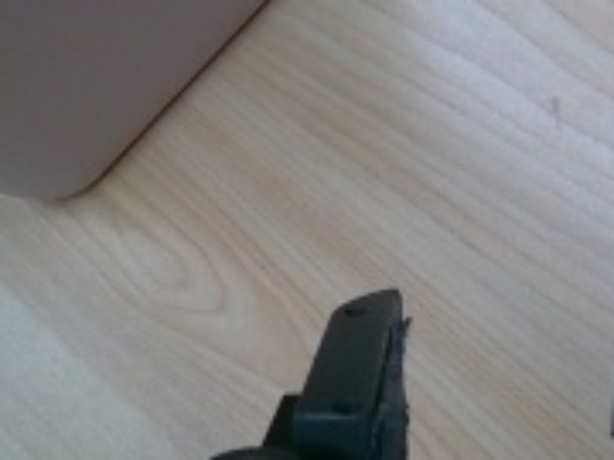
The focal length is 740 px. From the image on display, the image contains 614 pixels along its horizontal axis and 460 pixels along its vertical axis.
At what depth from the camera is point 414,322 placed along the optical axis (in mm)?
197

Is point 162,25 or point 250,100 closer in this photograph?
point 162,25

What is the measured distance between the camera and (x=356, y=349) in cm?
8.8

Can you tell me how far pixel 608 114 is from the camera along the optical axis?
201 millimetres

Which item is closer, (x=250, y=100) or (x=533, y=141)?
(x=533, y=141)

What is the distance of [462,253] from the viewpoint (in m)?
0.200

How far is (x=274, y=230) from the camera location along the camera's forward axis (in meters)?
0.217

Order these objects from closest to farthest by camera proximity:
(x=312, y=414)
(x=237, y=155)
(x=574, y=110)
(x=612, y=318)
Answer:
(x=312, y=414), (x=612, y=318), (x=574, y=110), (x=237, y=155)

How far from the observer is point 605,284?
186 millimetres

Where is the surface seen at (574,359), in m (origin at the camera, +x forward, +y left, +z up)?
(0.182, -0.069, -0.033)

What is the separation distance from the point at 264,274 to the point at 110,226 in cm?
4.9

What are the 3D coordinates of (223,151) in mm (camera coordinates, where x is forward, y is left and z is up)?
(229, 23, 23)

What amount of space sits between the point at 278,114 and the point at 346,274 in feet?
0.178

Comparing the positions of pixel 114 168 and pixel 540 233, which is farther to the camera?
pixel 114 168

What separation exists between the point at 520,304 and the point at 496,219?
0.98 inches

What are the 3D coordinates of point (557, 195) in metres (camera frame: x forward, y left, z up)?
(0.197, -0.069, 0.010)

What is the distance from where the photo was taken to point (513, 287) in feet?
0.632

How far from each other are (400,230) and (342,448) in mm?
137

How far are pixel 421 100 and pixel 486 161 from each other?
0.089 feet

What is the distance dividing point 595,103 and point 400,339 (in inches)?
5.17

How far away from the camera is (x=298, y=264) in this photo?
0.212 m

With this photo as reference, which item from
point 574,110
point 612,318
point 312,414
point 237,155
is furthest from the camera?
point 237,155

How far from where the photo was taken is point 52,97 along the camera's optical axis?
20.2 cm
